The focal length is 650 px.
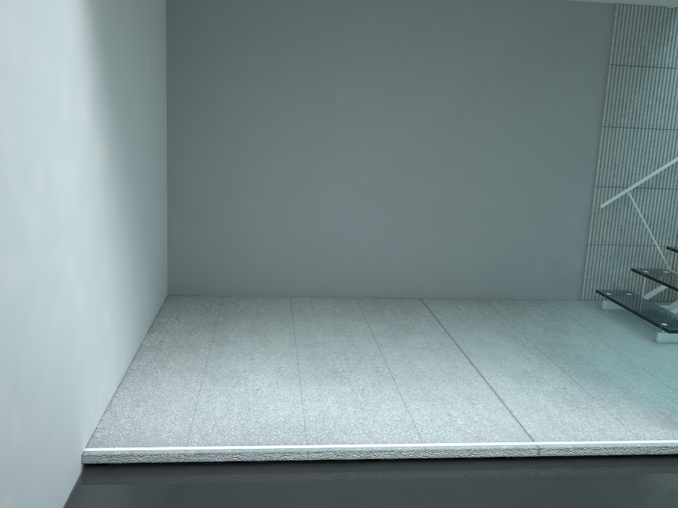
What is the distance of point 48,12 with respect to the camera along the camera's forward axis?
1.83 m

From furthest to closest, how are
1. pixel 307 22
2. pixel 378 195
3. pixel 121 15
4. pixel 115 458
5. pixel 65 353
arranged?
1. pixel 378 195
2. pixel 307 22
3. pixel 121 15
4. pixel 115 458
5. pixel 65 353

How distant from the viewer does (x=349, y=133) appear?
13.6ft

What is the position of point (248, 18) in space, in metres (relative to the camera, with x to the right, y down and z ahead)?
(-0.56, -1.45, 3.94)

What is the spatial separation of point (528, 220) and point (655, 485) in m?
2.29

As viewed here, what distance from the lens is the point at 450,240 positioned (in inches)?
173

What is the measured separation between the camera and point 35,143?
1.76m

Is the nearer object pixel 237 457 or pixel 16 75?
pixel 16 75

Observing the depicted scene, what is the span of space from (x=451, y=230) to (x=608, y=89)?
4.56 feet

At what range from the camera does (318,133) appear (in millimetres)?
4137

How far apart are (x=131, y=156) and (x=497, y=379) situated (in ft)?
6.68

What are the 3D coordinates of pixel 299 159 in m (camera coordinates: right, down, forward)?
(-0.26, -0.61, 4.16)

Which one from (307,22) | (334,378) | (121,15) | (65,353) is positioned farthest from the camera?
(307,22)

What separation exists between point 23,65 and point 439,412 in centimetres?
203

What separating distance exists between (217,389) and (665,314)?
274cm

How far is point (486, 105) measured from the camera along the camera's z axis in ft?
13.8

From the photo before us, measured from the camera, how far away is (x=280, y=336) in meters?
3.60

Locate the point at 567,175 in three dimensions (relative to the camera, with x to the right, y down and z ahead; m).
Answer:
(1.55, -0.53, 4.38)

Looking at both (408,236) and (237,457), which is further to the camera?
(408,236)

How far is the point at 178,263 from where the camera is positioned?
13.9ft

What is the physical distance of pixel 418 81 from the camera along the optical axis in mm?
4128

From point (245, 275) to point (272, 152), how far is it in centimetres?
83

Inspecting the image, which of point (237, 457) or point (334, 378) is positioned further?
point (334, 378)
